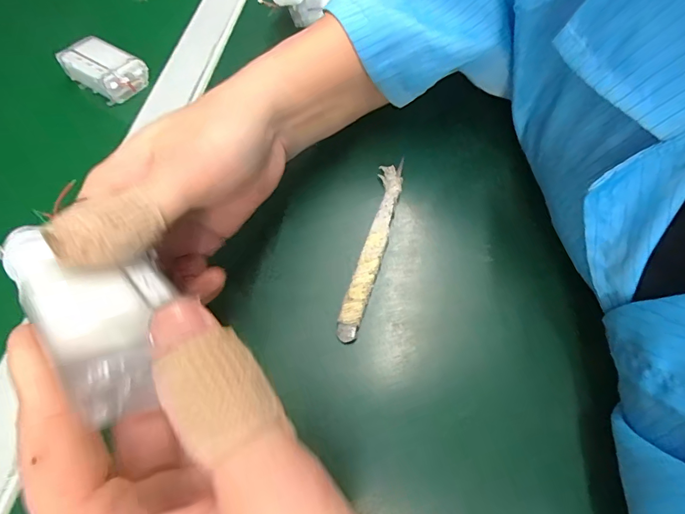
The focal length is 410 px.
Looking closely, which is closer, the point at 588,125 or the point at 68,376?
the point at 68,376

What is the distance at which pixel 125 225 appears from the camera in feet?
0.451

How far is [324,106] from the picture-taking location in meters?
0.228

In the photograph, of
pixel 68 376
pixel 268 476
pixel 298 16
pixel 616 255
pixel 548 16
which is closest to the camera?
pixel 268 476

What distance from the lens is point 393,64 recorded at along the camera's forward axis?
0.767 feet

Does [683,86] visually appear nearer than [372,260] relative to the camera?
Yes

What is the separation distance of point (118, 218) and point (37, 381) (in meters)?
0.053

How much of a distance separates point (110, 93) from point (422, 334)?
0.316 m

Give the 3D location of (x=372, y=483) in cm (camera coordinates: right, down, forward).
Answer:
(2.2, 16.7, 30.2)

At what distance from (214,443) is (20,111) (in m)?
0.607

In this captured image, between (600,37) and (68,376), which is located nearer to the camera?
(68,376)

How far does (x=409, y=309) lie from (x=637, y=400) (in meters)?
0.202

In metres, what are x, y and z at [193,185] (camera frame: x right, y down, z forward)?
(-0.057, -0.027, 0.156)

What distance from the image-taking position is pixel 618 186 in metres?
0.169

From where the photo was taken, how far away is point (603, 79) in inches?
6.28

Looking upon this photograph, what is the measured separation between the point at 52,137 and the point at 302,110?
1.670 feet

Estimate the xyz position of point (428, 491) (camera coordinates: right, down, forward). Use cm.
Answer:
(6.0, 16.4, 28.6)

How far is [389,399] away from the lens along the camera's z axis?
1.113 feet

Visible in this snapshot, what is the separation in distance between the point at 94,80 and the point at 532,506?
0.422m

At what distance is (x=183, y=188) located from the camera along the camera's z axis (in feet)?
0.505

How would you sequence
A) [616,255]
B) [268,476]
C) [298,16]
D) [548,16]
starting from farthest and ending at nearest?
1. [298,16]
2. [548,16]
3. [616,255]
4. [268,476]

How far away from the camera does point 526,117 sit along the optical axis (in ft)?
0.821

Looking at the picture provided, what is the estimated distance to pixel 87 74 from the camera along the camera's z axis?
1.026ft
